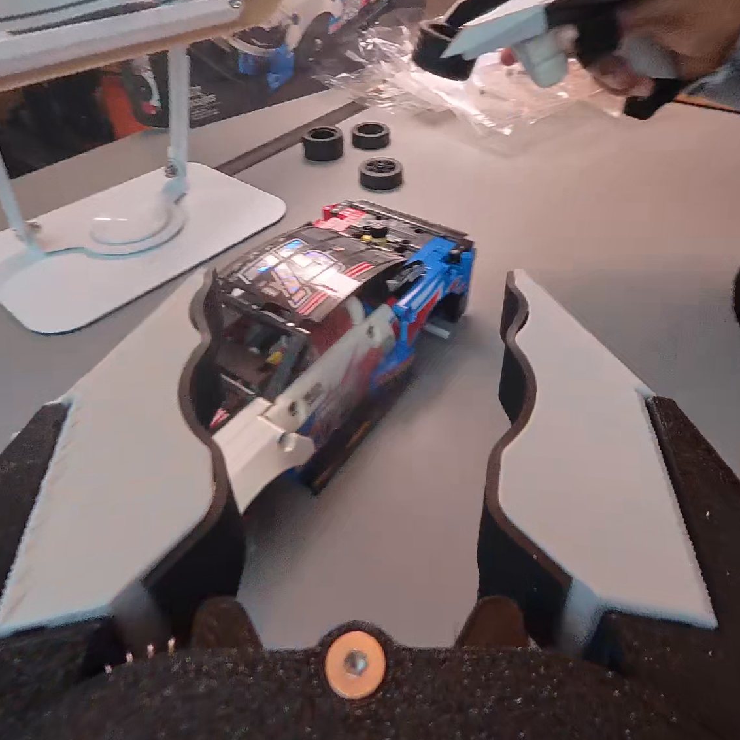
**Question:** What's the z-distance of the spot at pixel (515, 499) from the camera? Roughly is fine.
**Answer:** 3 inches

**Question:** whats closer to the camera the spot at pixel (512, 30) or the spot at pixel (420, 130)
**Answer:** the spot at pixel (512, 30)

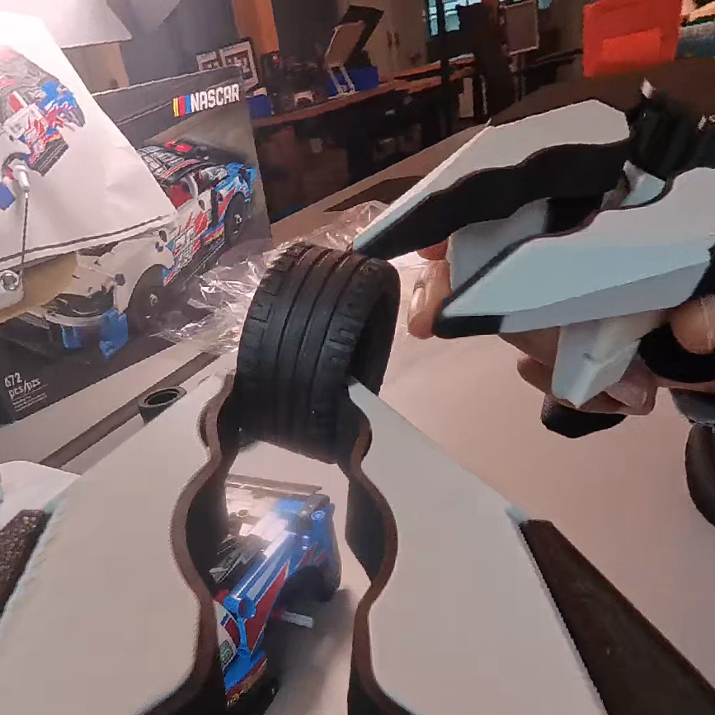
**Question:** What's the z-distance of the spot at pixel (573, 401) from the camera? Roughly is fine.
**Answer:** 8 inches

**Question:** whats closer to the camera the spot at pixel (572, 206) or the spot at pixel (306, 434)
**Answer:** the spot at pixel (306, 434)

